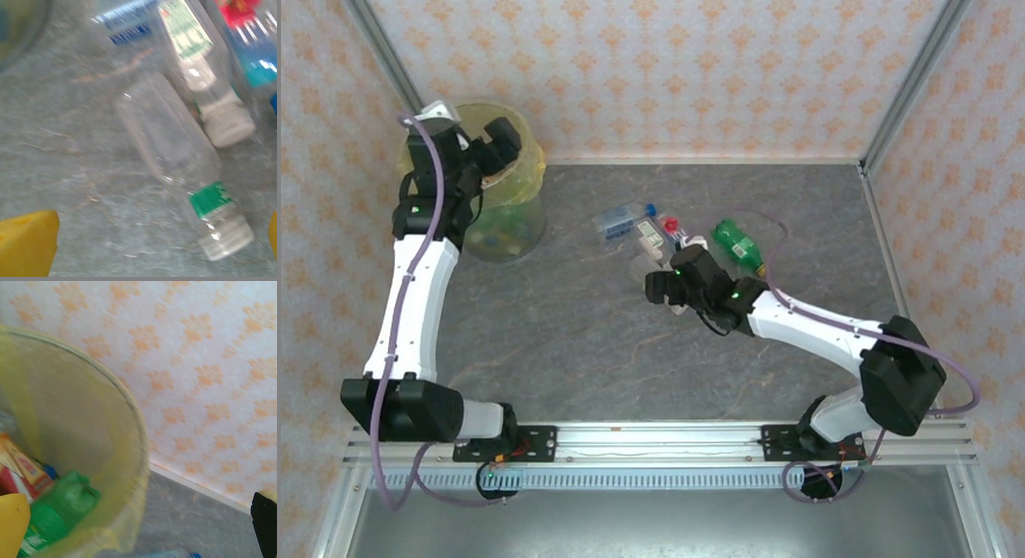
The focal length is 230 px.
In the picture from the camera on the wrist, what's the up/down difference between the green-and-white label near (199, 75) and the gripper's direction line?
Offset is 0.034 meters up.
Is the green-and-white label near (199, 75) left or right of the robot hand?
Right.
Quick check: fingertips to the green-and-white label near (199, 75), along the approach axis, how far?
Still 0.136 meters.
